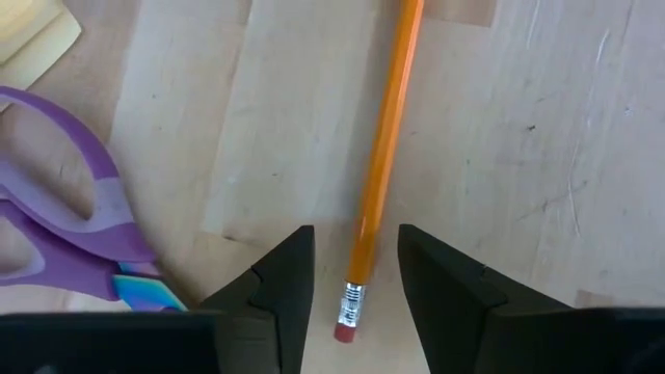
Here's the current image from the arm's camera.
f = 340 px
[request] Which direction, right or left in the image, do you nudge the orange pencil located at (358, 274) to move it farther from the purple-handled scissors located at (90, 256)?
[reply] Right.
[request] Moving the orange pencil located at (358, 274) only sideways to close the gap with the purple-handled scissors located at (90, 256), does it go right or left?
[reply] Left.
